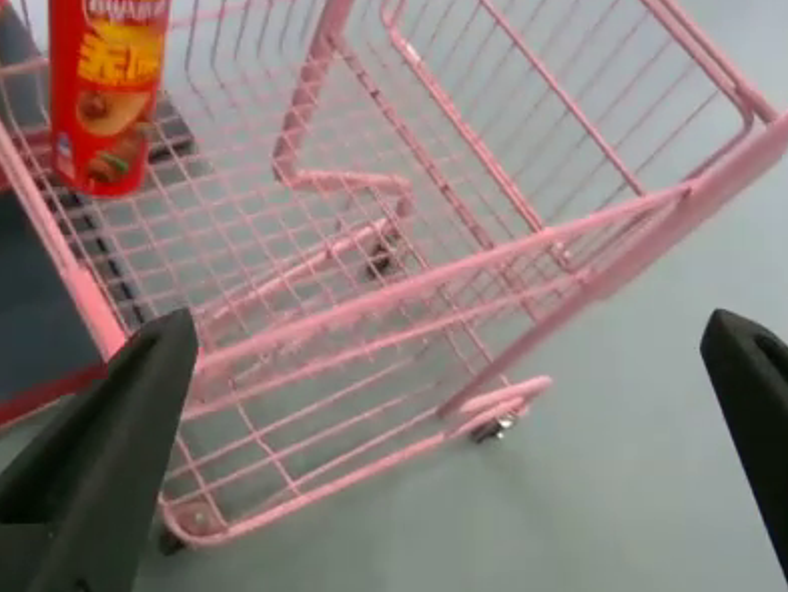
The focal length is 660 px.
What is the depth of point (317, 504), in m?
1.049
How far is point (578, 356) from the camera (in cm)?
125.6
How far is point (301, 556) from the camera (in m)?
1.017
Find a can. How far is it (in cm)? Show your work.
Pixel: (109, 85)
Opposite edges: (51, 96), (155, 96)
Size in pixels = 155 - 51 = 104 px
Actual size: about 6.5 cm
Depth = focal length * actual size / size in pixels = 660 * 6.5 / 104 = 41.2 cm
